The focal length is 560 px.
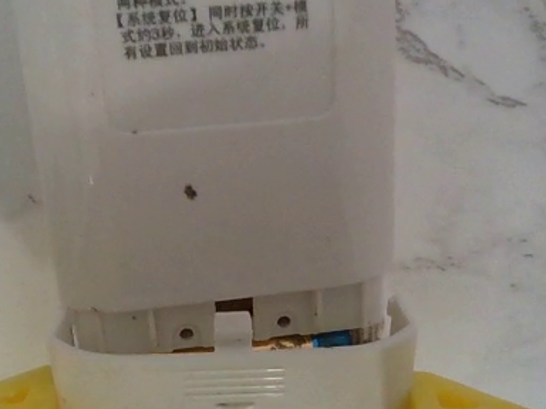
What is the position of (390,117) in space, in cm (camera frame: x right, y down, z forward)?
(1.7, -1.2, 8.1)

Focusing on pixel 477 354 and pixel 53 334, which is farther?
pixel 477 354

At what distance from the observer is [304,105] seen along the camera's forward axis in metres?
0.075

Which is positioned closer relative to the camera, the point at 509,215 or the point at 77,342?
the point at 77,342

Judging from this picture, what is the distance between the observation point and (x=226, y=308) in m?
0.081

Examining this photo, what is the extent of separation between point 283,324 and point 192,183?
2.6 cm

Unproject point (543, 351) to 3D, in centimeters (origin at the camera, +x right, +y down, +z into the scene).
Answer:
(5.7, 3.1, 12.3)

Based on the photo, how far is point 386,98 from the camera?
0.260 ft

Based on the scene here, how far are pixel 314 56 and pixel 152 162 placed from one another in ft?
0.084

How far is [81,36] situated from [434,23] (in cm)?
6.1

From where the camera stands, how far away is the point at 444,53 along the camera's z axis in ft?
0.328

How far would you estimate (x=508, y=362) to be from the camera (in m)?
0.122

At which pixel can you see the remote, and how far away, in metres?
[218,125], 0.073 metres

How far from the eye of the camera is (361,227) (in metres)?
0.081

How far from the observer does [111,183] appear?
7.2 cm

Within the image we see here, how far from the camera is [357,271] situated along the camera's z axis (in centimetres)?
8.2

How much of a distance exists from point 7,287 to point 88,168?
1.50 inches

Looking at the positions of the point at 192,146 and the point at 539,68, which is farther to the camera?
the point at 539,68
